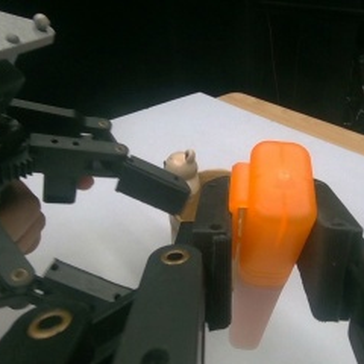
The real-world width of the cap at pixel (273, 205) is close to 21 millimeters.
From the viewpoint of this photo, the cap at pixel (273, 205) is 79 millimeters away.
